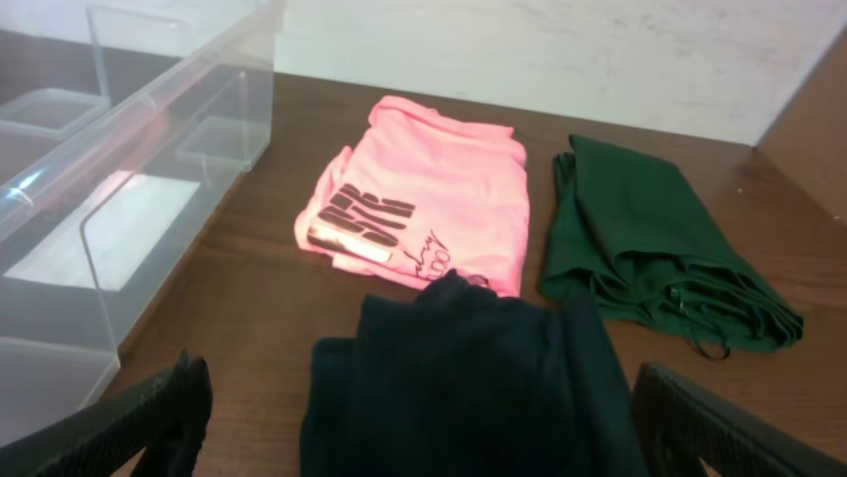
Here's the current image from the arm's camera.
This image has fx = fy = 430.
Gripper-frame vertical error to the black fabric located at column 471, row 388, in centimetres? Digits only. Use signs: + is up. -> -10.7
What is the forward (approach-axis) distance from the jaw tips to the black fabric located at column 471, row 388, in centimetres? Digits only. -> 11.3
